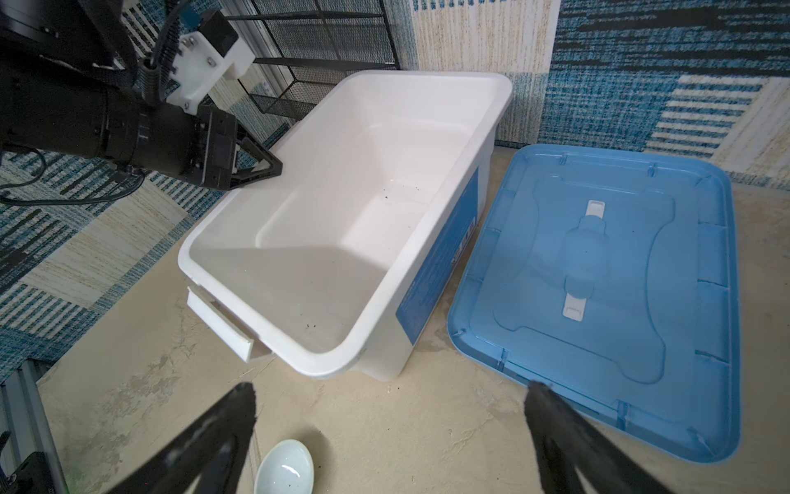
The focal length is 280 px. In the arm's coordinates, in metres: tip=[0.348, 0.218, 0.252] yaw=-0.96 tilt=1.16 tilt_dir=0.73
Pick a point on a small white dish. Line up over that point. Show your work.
Small white dish: pixel (286, 472)
Spot straight below the gripper: (451, 454)
Offset right in the image ≈ -0.176 m
Offset up in the image ≈ -0.010 m
Image right, in the arm's axes = (cos(yaw), sin(yaw)) = (cos(-0.96), sin(-0.96)) = (0.574, -0.819)
Image up, in the arm's axes = (-sin(yaw), cos(yaw)) = (0.819, 0.574)
Move = offset right × image right + offset up × image up = -0.176 × (0.574, -0.819) + (-0.010) × (0.819, 0.574) = (-0.109, 0.138) m
Target = tip + move = (0.348, 0.218) + (-0.109, 0.138) = (0.239, 0.356) m
Distance to move = √((-0.109)² + 0.138²) = 0.176 m
Lined up to begin with (within 0.02 m)? 0.176 ≥ 0.02, so no
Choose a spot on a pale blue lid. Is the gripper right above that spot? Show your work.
Pale blue lid: pixel (596, 302)
Spot straight below the gripper: (451, 454)
Offset right in the image ≈ 0.177 m
Offset up in the image ≈ 0.122 m
Image right, in the arm's axes = (cos(yaw), sin(yaw)) = (cos(-0.96), sin(-0.96)) = (0.574, -0.819)
Image up, in the arm's axes = (-sin(yaw), cos(yaw)) = (0.819, 0.574)
Move = offset right × image right + offset up × image up = 0.177 × (0.574, -0.819) + 0.122 × (0.819, 0.574) = (0.202, -0.075) m
Target = tip + move = (0.348, 0.218) + (0.202, -0.075) = (0.550, 0.143) m
Distance to move = √(0.202² + (-0.075)²) = 0.215 m
Lined up (within 0.02 m)? 0.215 ≥ 0.02, so no
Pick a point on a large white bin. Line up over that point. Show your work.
Large white bin: pixel (308, 251)
Spot straight below the gripper: (451, 454)
Offset right in the image ≈ -0.162 m
Offset up in the image ≈ 0.221 m
Image right, in the arm's axes = (cos(yaw), sin(yaw)) = (cos(-0.96), sin(-0.96)) = (0.574, -0.819)
Image up, in the arm's axes = (-sin(yaw), cos(yaw)) = (0.819, 0.574)
Move = offset right × image right + offset up × image up = -0.162 × (0.574, -0.819) + 0.221 × (0.819, 0.574) = (0.088, 0.260) m
Target = tip + move = (0.348, 0.218) + (0.088, 0.260) = (0.436, 0.478) m
Distance to move = √(0.088² + 0.260²) = 0.274 m
Lined up to begin with (within 0.02 m)? 0.274 ≥ 0.02, so no
